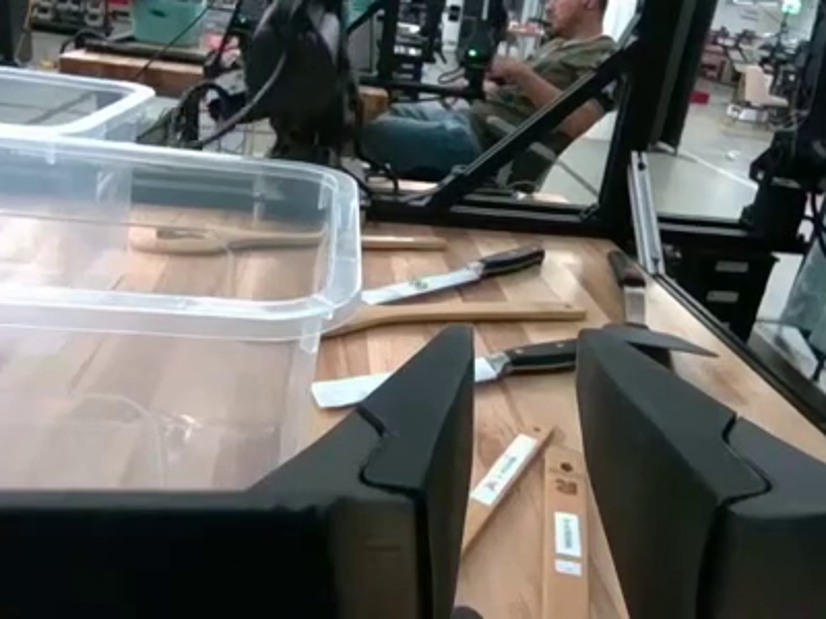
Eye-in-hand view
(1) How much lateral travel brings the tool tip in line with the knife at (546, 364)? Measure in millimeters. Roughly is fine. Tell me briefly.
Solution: It comes to 46 millimetres to the right.
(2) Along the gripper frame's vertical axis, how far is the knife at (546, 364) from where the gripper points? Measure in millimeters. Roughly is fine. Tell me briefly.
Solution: Go 201 millimetres down.
